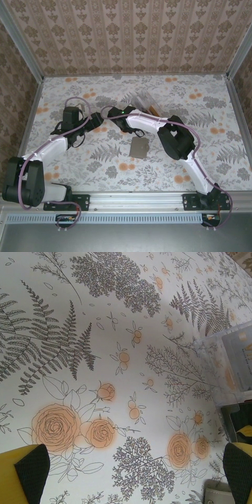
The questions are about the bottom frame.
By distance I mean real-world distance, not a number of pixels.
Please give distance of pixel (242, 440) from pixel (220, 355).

14.1 cm

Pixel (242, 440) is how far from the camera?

24.7 cm

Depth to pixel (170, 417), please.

24.4 cm

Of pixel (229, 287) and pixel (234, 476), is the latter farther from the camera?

no

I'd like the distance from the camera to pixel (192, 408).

26.8 cm

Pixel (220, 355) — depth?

32.9 cm

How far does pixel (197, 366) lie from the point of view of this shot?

29.1 cm

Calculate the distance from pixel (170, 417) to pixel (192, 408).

4.2 cm

